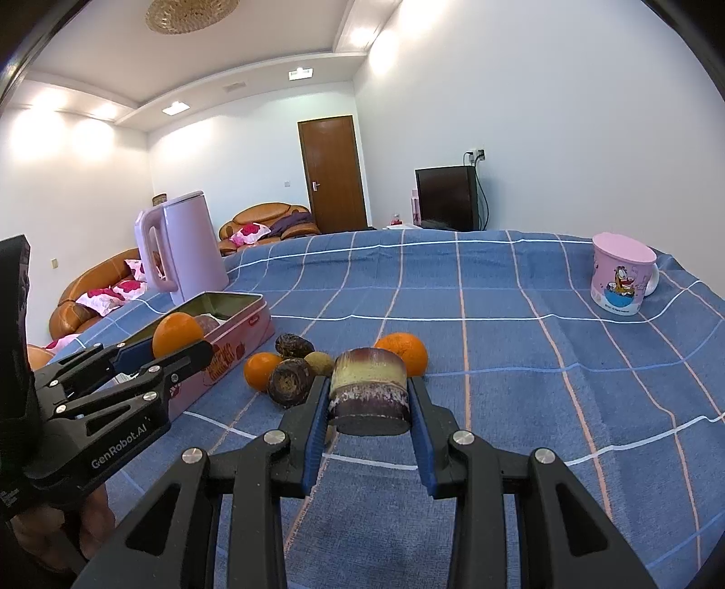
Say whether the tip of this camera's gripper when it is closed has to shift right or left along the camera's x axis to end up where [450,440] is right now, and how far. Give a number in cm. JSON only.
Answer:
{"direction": "right", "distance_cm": 2.3}

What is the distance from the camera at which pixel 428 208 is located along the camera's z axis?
1993mm

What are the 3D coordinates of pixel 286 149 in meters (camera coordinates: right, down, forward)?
(-1.225, -2.523, 3.669)

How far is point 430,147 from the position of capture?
1.971 meters

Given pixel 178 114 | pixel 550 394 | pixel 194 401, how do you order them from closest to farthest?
pixel 550 394
pixel 194 401
pixel 178 114

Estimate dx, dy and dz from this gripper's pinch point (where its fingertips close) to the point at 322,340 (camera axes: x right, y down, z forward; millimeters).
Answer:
(-48, -6, 171)

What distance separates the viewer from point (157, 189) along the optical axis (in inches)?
129.68

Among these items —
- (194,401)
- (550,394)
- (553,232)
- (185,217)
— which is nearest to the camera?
(550,394)

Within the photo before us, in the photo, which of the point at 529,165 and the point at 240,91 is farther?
the point at 240,91

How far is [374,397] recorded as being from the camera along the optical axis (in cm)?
9.7

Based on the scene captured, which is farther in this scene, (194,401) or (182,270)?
(182,270)

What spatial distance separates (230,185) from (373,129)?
7.544 ft

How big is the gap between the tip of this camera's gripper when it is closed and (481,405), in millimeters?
105

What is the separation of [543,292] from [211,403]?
16.60 inches

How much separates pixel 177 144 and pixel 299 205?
243.0 cm

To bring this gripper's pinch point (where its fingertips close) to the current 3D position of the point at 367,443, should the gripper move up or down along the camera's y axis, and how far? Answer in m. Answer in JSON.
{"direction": "down", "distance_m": 0.052}

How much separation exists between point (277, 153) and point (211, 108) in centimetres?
147.5

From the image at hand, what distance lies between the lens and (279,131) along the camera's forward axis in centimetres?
351.8

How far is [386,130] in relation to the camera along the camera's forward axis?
2.768 meters

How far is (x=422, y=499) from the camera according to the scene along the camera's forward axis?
0.421 ft

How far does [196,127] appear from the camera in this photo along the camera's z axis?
3097 millimetres

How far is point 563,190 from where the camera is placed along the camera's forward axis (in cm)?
92.2

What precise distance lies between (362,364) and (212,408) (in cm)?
18.6

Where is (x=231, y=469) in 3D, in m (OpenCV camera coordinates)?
(-0.038, 0.044, 0.063)

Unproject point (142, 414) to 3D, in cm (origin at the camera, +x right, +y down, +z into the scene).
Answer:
(-9.3, 4.3, 8.2)

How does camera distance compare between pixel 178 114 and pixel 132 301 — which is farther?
pixel 178 114

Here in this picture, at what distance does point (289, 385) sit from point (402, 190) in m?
3.018
